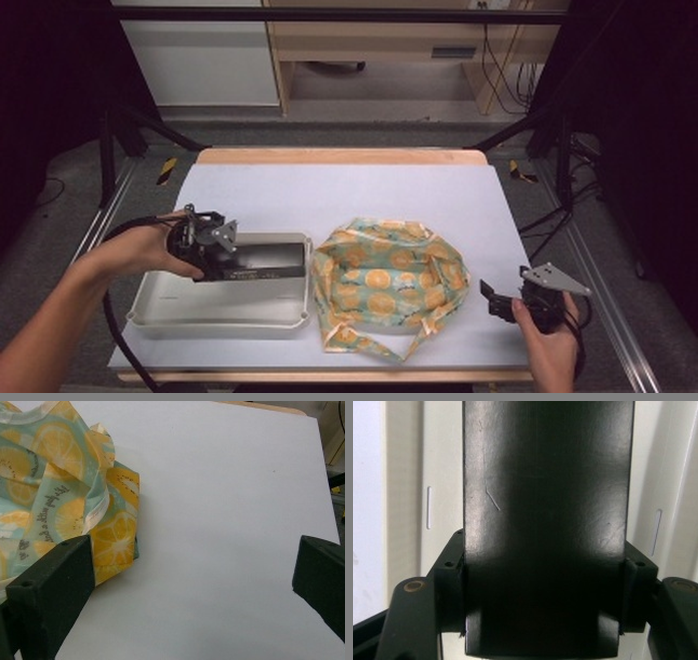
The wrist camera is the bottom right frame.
measured distance the tray at pixel (x=441, y=482) to the black box at pixel (x=549, y=498) - 13.3 cm
depth of the tray at pixel (x=441, y=482) - 18.1 cm
pixel (x=583, y=459)–pixel (x=373, y=489) distance - 18.7 cm
range delta pixel (x=461, y=500) minus the black box at pixel (x=549, y=498) - 10.9 cm
